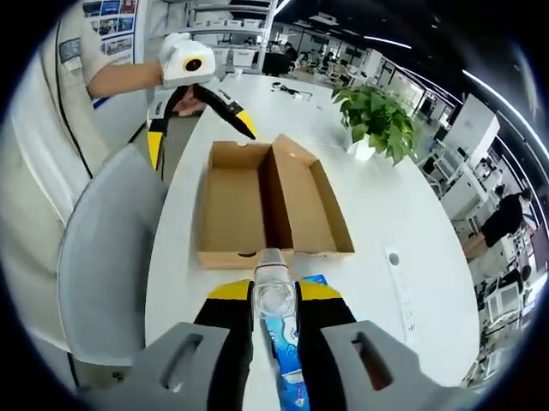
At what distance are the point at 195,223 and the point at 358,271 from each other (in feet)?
1.28

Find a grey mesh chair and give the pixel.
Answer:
[98,257]

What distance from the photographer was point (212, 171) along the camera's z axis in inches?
18.54

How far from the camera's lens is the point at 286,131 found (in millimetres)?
695

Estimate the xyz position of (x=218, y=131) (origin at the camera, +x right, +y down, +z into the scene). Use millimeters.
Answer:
(-211, -264, 612)

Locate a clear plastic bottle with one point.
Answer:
(274,294)

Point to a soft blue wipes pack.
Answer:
(288,364)

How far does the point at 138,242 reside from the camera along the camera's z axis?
0.31 meters

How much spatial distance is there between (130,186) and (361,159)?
78.7 cm

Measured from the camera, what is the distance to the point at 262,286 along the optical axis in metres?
0.11

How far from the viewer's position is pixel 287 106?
2.917 ft

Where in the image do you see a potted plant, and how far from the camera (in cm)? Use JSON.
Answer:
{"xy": [378, 116], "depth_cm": 48.8}

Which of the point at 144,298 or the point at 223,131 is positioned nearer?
the point at 144,298

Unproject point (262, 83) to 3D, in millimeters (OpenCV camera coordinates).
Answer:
(-92, -901, 1151)

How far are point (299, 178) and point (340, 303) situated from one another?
393mm

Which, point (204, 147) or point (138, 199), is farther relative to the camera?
point (204, 147)

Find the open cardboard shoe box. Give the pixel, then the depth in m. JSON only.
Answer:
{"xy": [258, 224], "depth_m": 0.401}

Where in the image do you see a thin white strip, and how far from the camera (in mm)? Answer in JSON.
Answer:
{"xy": [402, 294], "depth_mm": 339}

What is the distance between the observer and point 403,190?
0.62 metres

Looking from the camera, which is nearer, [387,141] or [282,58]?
[387,141]

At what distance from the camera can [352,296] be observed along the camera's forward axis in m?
0.33

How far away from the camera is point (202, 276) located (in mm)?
306

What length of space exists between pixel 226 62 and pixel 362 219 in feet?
7.84
